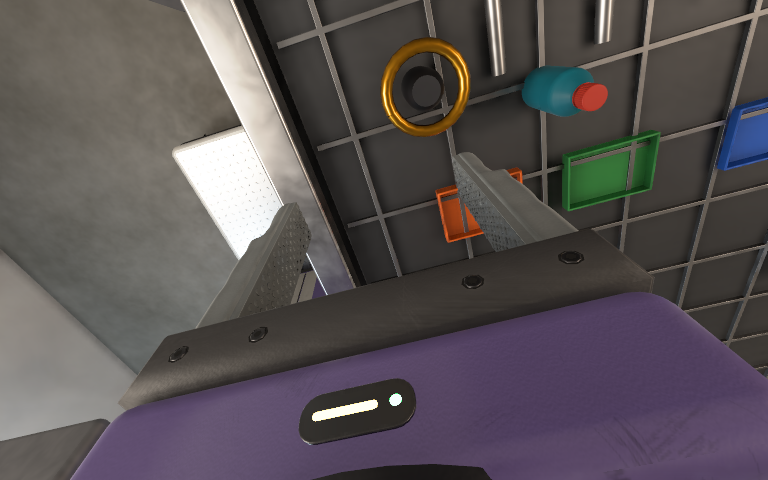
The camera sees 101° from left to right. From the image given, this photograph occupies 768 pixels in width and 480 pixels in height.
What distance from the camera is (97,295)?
62.37 inches

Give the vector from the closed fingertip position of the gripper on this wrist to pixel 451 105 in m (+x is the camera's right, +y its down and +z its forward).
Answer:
(0.102, -0.172, 0.278)

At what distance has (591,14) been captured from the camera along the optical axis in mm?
421

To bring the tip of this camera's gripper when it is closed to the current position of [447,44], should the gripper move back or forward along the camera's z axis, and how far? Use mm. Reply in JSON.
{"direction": "forward", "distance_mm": 191}

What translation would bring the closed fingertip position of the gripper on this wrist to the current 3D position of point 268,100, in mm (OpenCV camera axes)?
(-148, -159, 232)

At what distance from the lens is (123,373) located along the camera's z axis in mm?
1818

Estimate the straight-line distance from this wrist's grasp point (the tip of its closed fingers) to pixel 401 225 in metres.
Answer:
0.387

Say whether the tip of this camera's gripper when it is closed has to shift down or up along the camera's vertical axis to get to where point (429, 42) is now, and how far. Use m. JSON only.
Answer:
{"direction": "up", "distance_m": 0.207}

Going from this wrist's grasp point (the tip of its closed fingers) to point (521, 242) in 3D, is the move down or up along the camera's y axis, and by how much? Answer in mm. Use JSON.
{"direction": "down", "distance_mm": 25}

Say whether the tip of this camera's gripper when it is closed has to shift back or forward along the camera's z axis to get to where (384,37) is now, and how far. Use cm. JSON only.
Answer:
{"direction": "forward", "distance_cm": 24.0}

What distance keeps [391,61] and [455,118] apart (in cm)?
10.7

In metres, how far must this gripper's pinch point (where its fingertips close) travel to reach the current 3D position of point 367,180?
0.339

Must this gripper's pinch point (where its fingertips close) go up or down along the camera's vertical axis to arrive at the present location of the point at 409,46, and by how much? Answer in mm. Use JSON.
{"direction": "up", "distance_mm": 203}

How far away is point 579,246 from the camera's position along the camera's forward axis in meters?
0.068

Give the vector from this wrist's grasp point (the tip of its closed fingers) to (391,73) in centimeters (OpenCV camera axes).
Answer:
(1.3, -17.8, 20.2)

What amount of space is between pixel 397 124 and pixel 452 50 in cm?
10.5

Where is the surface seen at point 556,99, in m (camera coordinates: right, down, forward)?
(0.210, -0.171, 0.386)

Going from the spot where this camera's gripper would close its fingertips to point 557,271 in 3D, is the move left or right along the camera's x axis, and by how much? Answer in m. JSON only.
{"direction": "right", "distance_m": 0.039}

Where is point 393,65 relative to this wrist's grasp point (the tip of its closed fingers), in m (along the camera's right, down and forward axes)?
(0.015, -0.186, 0.198)

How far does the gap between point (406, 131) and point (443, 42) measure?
0.108m
